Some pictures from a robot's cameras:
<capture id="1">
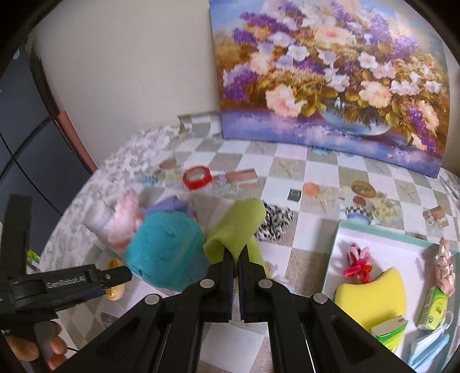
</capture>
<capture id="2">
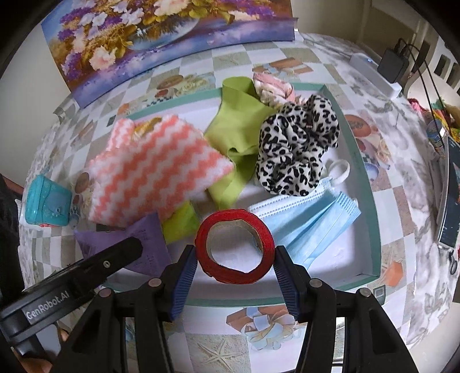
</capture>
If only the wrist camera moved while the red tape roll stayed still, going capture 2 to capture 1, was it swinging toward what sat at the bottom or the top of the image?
the bottom
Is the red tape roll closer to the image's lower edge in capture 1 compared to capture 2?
no
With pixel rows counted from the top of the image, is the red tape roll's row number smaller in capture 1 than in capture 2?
yes
